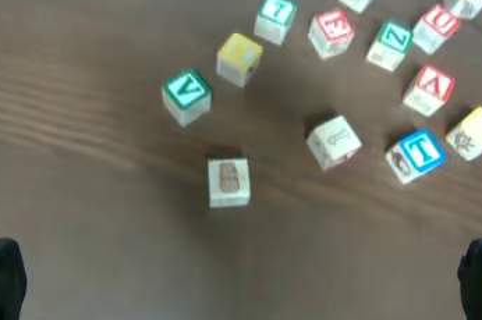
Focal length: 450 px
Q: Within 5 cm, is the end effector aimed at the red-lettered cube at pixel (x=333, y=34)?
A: Nope
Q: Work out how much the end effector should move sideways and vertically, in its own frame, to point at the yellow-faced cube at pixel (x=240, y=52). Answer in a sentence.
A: The in-plane displacement from the gripper axis to the yellow-faced cube at pixel (x=240, y=52) amounts to 0.2 cm right and 5.9 cm down.
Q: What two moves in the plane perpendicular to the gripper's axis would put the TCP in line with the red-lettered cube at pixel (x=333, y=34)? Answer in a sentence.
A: The in-plane displacement from the gripper axis to the red-lettered cube at pixel (x=333, y=34) amounts to 8.7 cm right and 5.1 cm down.
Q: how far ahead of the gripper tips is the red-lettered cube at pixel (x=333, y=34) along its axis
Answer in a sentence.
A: The along-axis distance from the fingertips to the red-lettered cube at pixel (x=333, y=34) works out to 33.1 cm.
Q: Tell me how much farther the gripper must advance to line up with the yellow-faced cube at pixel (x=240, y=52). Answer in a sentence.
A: The forward distance from the fingertips along the approach axis to the yellow-faced cube at pixel (x=240, y=52) is 30.6 cm.
